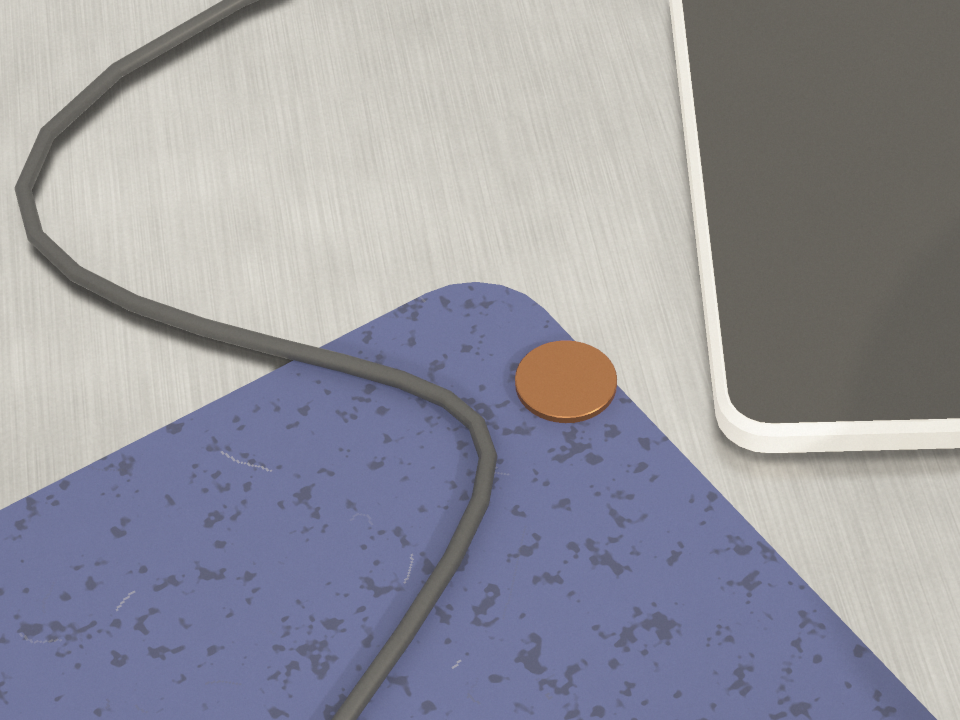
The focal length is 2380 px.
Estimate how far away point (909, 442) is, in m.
0.45
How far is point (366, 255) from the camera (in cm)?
49.3
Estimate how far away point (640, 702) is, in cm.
42.0
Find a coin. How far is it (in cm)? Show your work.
Location: (566, 381)
Edge pixels: (515, 381), (616, 381)
Span in pixels = 616 − 515 = 101 px
True span ≈ 2.0 cm
Distance from the camera = focal length × true span ÷ span in pixels = 2380 × 2.0 ÷ 101 = 47.1 cm
